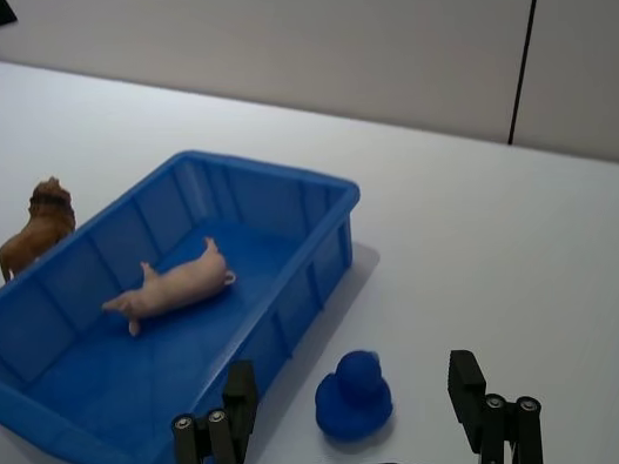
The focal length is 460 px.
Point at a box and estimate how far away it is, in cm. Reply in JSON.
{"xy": [270, 173], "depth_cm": 36.7}
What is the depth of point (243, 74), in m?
0.64
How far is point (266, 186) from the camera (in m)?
0.38
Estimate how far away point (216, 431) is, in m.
0.14
